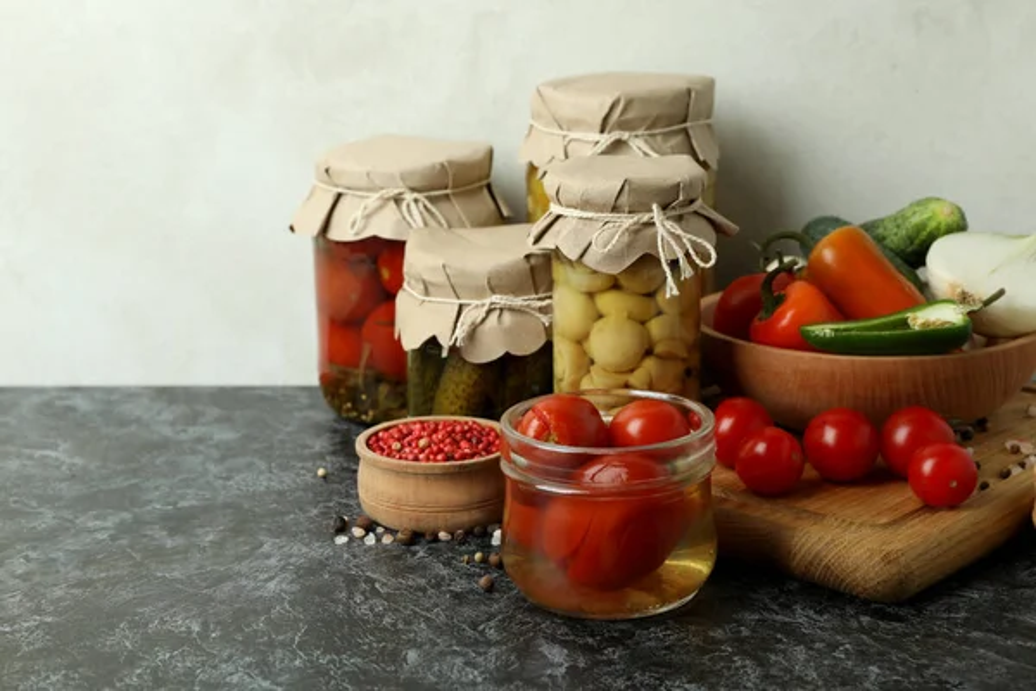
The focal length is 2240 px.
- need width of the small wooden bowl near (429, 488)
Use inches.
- 2.9 in
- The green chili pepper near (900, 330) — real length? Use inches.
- 4.0 in
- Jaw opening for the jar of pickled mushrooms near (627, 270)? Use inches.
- 3.1 in
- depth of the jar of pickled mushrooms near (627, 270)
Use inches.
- 43.2 in
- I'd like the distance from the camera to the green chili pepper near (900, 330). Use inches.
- 44.5 in
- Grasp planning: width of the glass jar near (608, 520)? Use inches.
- 3.7 in
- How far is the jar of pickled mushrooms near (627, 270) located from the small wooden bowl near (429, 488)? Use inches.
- 5.7 in
